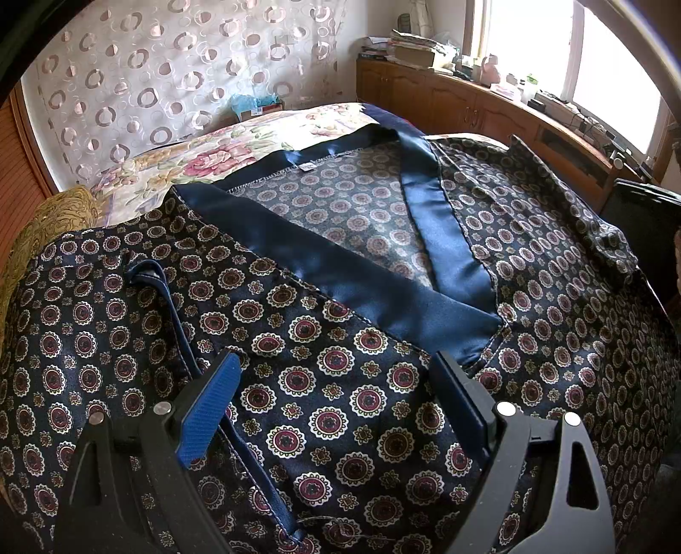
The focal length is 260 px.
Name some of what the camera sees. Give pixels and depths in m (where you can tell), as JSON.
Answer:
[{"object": "yellow cushion", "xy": [47, 222]}, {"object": "robe", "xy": [553, 205], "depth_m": 0.203}, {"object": "wooden cabinet", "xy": [490, 111], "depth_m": 0.956}]

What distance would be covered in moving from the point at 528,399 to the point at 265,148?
96.5cm

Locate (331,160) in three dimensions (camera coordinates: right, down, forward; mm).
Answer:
(-2, -118, 226)

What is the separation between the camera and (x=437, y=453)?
0.089 meters

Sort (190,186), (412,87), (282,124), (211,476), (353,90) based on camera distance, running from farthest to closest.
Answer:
(353,90) > (412,87) > (282,124) > (190,186) > (211,476)

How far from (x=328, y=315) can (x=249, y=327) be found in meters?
0.041

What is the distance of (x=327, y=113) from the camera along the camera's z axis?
3.410 ft

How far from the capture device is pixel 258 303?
0.446ft

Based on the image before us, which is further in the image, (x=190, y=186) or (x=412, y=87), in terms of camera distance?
(x=412, y=87)

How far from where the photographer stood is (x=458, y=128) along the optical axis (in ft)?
3.916

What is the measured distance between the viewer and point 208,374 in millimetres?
86

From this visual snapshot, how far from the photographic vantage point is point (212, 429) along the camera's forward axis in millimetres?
75

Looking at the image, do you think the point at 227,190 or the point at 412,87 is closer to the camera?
the point at 227,190

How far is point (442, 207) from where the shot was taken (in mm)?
182

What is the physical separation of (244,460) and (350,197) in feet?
0.582

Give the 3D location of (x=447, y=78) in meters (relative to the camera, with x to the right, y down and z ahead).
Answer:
(0.643, -1.187, 1.038)

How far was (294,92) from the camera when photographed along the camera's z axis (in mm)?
1511
